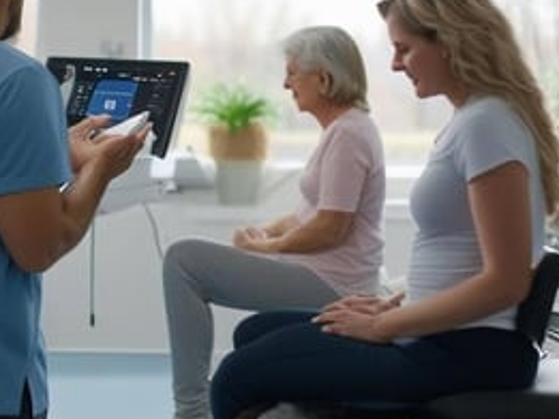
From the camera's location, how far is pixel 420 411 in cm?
253

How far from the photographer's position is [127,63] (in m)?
3.21

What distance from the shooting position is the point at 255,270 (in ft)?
12.8

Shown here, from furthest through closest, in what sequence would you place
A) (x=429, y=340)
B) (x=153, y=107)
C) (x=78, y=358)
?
(x=78, y=358), (x=153, y=107), (x=429, y=340)

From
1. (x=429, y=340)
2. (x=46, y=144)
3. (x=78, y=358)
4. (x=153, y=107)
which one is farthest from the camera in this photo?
(x=78, y=358)

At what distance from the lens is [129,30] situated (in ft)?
20.8

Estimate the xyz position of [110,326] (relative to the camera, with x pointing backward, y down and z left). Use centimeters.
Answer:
(-637, 54, 78)

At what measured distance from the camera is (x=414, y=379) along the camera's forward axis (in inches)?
98.9

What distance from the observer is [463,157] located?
245cm

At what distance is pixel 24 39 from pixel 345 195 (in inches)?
129

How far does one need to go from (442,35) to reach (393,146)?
4.22 meters

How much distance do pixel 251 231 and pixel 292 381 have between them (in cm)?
167

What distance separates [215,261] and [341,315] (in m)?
1.43

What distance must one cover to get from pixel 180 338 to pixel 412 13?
1.81 meters

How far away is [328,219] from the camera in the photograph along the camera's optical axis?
3784 millimetres

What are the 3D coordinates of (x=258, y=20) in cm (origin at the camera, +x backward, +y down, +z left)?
(-668, -92, 10)

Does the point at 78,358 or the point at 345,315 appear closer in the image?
the point at 345,315

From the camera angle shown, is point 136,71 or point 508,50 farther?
point 136,71

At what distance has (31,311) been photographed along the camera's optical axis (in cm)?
201

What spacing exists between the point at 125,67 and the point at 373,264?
1.06m

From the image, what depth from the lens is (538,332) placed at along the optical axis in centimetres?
257

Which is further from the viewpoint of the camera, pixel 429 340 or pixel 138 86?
pixel 138 86

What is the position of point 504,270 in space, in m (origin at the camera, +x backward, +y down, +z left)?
(-2.40, 0.10, -0.39)
